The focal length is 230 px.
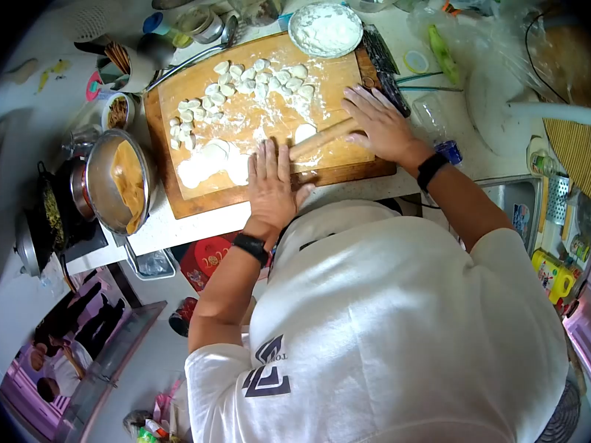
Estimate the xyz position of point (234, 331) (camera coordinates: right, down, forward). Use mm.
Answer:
(-93, 163, 304)

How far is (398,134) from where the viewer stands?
0.363 m

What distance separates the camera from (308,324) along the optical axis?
0.184 meters

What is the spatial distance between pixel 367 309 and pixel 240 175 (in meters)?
0.398

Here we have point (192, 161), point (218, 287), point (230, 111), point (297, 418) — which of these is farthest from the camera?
point (192, 161)

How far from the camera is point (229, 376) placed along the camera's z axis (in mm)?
202

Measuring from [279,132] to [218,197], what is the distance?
220mm

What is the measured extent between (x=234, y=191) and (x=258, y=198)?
0.419 ft

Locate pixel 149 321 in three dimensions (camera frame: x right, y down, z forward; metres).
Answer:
(-1.343, 0.868, 1.601)

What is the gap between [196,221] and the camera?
0.589 meters

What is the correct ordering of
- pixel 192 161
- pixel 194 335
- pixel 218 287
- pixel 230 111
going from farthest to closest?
pixel 192 161 > pixel 230 111 > pixel 218 287 > pixel 194 335

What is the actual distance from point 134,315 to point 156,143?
209.0cm

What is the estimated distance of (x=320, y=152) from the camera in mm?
456

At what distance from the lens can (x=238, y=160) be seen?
0.474 m

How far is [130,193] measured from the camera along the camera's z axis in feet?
1.714

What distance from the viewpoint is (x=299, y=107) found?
42.5cm

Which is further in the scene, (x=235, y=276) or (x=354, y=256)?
(x=235, y=276)

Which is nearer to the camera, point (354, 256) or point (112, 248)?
point (354, 256)

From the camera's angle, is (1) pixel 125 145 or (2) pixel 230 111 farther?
(1) pixel 125 145

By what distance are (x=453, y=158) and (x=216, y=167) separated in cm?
53.4

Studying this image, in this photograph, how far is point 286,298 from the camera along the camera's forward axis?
22.6cm

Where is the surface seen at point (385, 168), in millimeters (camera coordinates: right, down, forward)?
(199, -120, 470)

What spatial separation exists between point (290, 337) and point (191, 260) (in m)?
1.589
